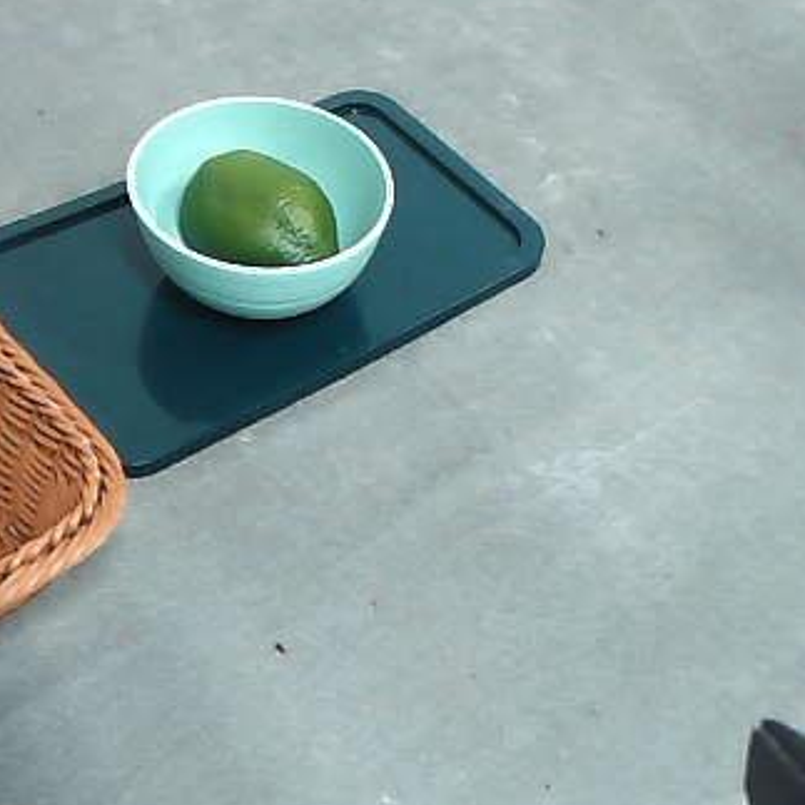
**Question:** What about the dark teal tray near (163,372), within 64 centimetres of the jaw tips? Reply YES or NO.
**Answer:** YES.

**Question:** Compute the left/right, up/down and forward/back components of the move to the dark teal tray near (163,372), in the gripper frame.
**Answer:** 7.9 centimetres left; 6.0 centimetres down; 39.4 centimetres forward.

